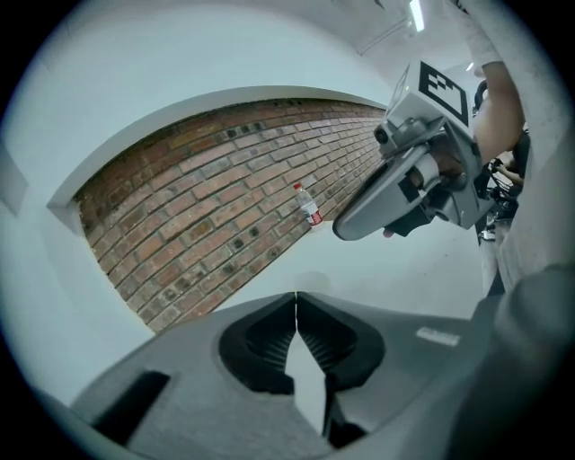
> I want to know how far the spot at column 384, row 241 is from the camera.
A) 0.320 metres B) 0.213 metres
A) 0.320 metres
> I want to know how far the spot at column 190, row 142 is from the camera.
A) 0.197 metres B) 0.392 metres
B) 0.392 metres
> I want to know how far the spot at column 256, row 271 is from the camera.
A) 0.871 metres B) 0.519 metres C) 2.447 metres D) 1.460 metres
B) 0.519 metres
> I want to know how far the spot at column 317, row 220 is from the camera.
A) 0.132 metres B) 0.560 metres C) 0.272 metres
B) 0.560 metres
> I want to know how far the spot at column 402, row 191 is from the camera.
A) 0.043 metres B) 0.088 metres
B) 0.088 metres
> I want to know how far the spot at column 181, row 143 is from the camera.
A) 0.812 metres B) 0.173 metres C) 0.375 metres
C) 0.375 metres
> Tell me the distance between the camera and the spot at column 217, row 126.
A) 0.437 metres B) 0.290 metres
A) 0.437 metres
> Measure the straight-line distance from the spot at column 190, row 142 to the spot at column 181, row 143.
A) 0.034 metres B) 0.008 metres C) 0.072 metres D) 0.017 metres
A) 0.034 metres
